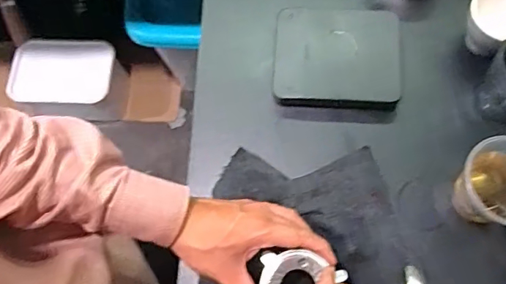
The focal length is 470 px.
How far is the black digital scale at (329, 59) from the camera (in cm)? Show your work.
Edges: (272, 64), (401, 64)
True size: about 16.5 cm
Size in the image = 401 - 272 = 129 px
Distance = focal length * true size / size in the image = 470 * 16.5 / 129 = 60.1 cm
